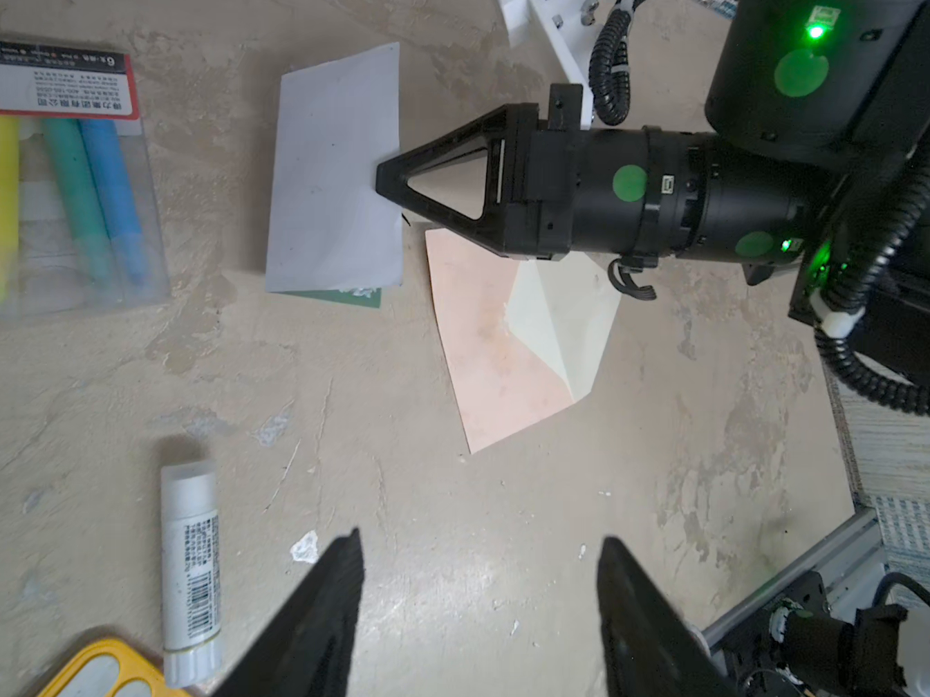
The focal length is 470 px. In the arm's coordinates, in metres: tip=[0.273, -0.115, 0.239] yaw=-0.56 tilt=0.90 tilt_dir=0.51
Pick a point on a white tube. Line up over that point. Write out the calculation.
White tube: at (192, 584)
Where the gripper would land: (278, 490)
Error right in the image ≈ -0.039 m
Error up in the image ≈ -0.037 m
Image right, in the arm's axes = (cos(yaw), sin(yaw)) = (cos(-0.56), sin(-0.56)) = (0.847, -0.531)
Image up, in the arm's axes = (-sin(yaw), cos(yaw)) = (0.531, 0.847)
Move = error right × image right + error up × image up = -0.039 × (0.847, -0.531) + (-0.037) × (0.531, 0.847) = (-0.053, -0.011) m
New position = tip + move = (0.273, -0.115) + (-0.053, -0.011) = (0.220, -0.126) m
Distance to move = √((-0.053)² + (-0.011)²) = 0.054 m
Lined up already (within 0.02 m)? 0.054 ≥ 0.02, so no
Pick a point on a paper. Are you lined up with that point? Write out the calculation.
Paper: at (335, 227)
Where the gripper would land: (278, 490)
Error right in the image ≈ 0.003 m
Error up in the image ≈ 0.131 m
Image right, in the arm's axes = (cos(yaw), sin(yaw)) = (cos(-0.56), sin(-0.56)) = (0.847, -0.531)
Image up, in the arm's axes = (-sin(yaw), cos(yaw)) = (0.531, 0.847)
Move = error right × image right + error up × image up = 0.003 × (0.847, -0.531) + 0.131 × (0.531, 0.847) = (0.072, 0.109) m
New position = tip + move = (0.273, -0.115) + (0.072, 0.109) = (0.345, -0.006) m
Distance to move = √(0.072² + 0.109²) = 0.131 m
Lined up (within 0.02 m)? 0.131 ≥ 0.02, so no
